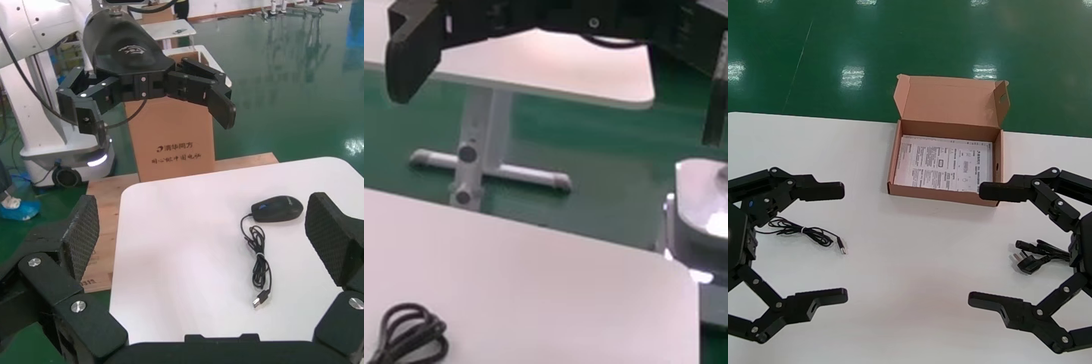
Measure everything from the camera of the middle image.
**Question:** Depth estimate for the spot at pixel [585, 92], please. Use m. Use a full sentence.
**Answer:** The spot at pixel [585, 92] appears at a camera distance of 1.345 m.

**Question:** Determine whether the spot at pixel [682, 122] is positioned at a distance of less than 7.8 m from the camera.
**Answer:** yep

